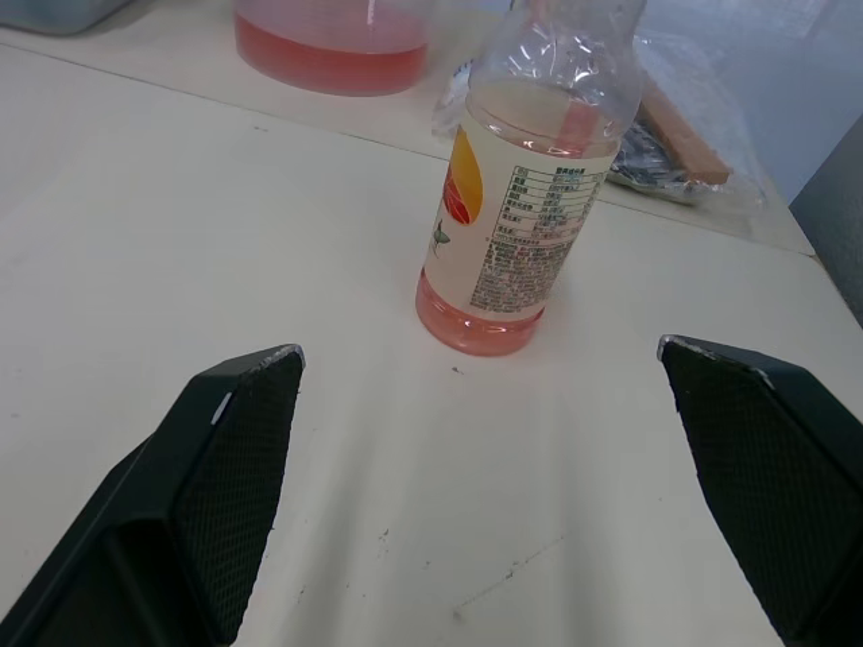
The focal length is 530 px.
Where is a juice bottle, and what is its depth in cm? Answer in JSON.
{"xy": [556, 80], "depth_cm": 18.2}
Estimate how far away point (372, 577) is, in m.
0.168
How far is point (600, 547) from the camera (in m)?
0.189
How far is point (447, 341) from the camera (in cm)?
24.7
